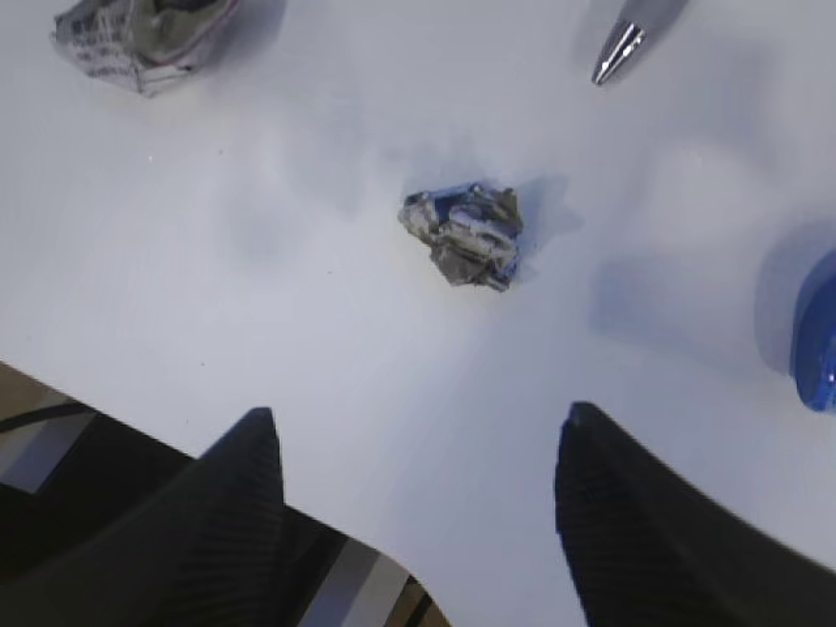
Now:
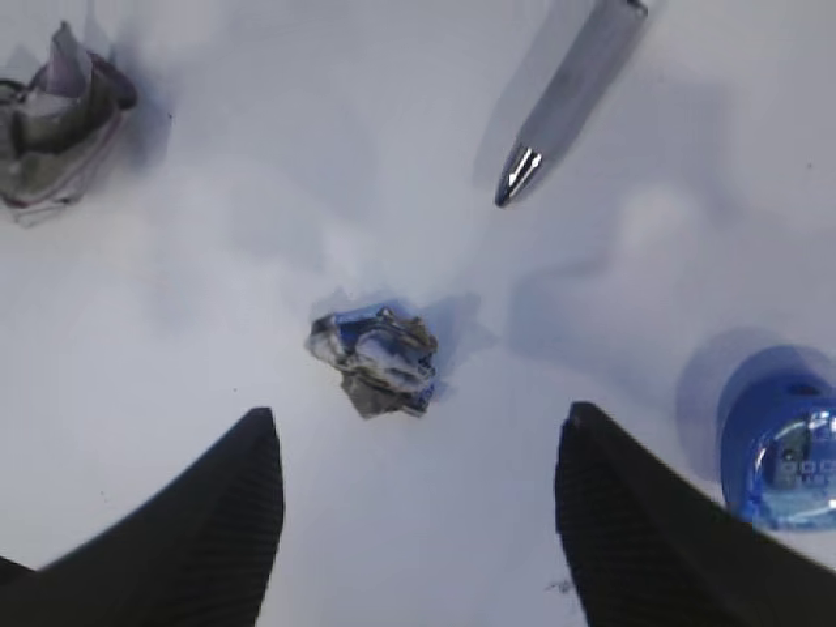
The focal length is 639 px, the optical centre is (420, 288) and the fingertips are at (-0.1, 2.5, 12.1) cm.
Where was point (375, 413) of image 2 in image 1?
[463, 280]
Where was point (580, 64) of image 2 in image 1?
out of view
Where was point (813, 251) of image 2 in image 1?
out of view
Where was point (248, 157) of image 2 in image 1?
[356, 34]
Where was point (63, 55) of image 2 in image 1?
out of view
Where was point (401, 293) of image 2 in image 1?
[491, 173]
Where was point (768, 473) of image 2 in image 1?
out of view
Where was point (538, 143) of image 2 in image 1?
[642, 18]
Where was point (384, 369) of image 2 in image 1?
[476, 233]
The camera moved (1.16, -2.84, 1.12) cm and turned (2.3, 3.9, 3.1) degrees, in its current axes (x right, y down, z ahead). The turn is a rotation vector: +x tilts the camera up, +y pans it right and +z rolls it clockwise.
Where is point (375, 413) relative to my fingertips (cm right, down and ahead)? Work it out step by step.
Match in image 1: (463, 280)
Lens distortion: small
With the camera's turn undone = (463, 280) rotated by (-2.3, -3.9, -3.1) degrees = (420, 305)
Parallax in y = 305 - 413 = -108 px
Pixels from centre = 305 - 288 = 17 px
Depth = (focal length * move down - pixels from centre * move ahead) / parallax = (639 * (-2.84) - 17 * 1.12) / (-108) = (-1814.76 - 19.04) / (-108) = -1833.8 / (-108) = 17.0 cm
Right of the camera = (x - centre x) * depth / focal length = (375 - 420) * 17.0 / 639 = -1.2 cm
Down from the camera = (y - centre y) * depth / focal length = (413 - 288) * 17.0 / 639 = 3.3 cm
From the fingertips = (right, down, depth) - fingertips = (-1.2, 3.3, 17.0) - (-0.1, 2.5, 12.1) = (-1.1, 0.8, 4.9) cm
Is that point where the fingertips would close? no
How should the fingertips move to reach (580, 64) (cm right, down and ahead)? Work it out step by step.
Match in image 1: out of view, so can't triangulate
Depth by eye: about 15.3 cm
Right of the camera = (x - centre x) * depth / focal length = (580 - 420) * 15.3 / 639 = 3.8 cm
Down from the camera = (y - centre y) * depth / focal length = (64 - 288) * 15.3 / 639 = -5.4 cm
From the fingertips = (right, down, depth) - fingertips = (3.8, -5.4, 15.3) - (-0.1, 2.5, 12.1) = (3.9, -7.9, 3.2) cm
Is that point where the fingertips would close? no
